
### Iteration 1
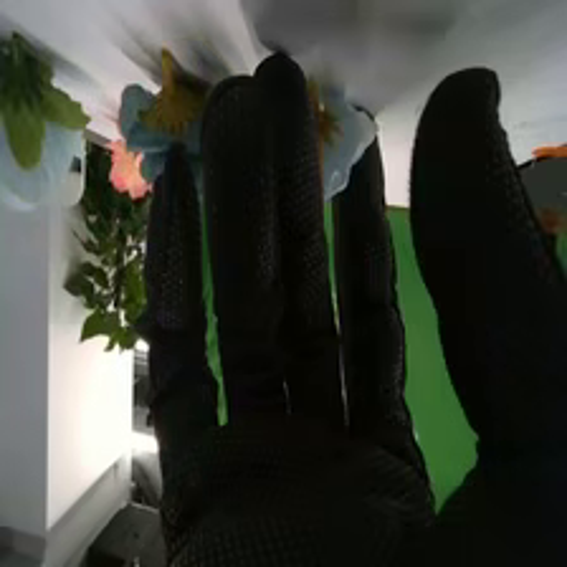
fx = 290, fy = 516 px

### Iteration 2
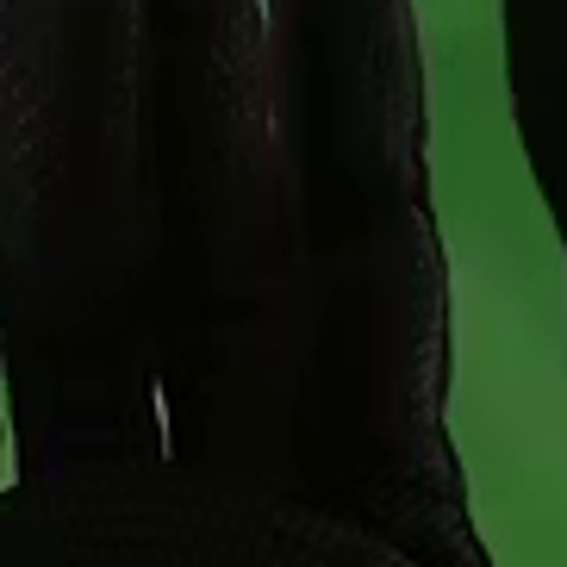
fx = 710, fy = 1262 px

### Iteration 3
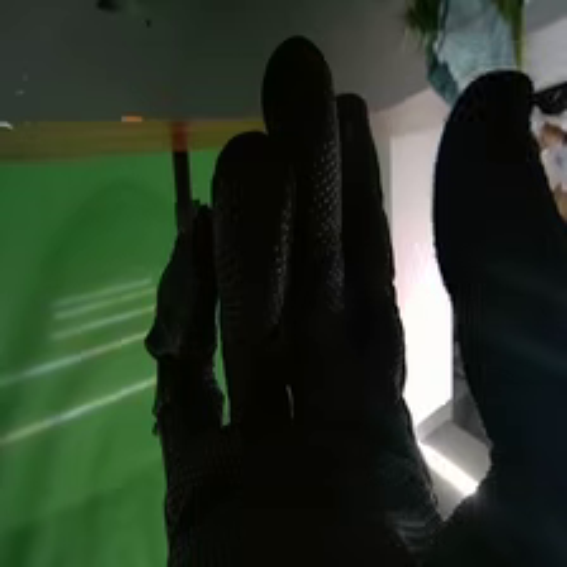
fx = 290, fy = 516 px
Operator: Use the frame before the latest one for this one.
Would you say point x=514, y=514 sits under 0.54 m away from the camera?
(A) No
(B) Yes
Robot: A
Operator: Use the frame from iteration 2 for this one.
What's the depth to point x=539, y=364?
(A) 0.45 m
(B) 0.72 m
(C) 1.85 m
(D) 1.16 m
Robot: D
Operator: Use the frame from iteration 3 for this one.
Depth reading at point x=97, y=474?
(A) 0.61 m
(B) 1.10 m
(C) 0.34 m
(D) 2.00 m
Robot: B
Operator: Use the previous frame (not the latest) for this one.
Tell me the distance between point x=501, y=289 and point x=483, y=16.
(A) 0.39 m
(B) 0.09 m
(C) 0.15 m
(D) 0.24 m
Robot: D
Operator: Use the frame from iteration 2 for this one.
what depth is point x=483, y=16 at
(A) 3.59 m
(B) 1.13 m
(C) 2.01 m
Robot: B
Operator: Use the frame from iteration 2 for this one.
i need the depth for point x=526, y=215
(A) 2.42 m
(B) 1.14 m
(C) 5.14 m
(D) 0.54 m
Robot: B
